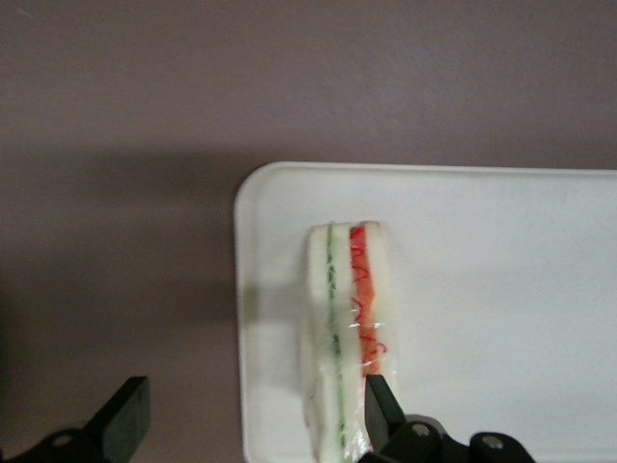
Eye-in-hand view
What's the distance to the spot at column 503, row 419 from the camera position?
Answer: 31.7 cm.
I want to know how far the spot at column 374, row 422 is from the camera.
Answer: 12.7 cm.
I'd like to know the distance between the spot at column 391, row 399 and the spot at column 572, row 108.
Answer: 24.5 cm.
The spot at column 572, row 108: less than 40 cm from camera? Reply YES or NO.
Answer: YES.
Between the spot at column 351, row 43 and the spot at column 391, row 399, which is at greater depth?
Answer: The spot at column 351, row 43.
Checking: how far is the spot at column 374, row 422 from the spot at column 384, row 327?
Answer: 11.1 cm.
Measure how far the spot at column 351, row 43 and the spot at column 447, row 111 are from each other.
Answer: 7.8 cm.
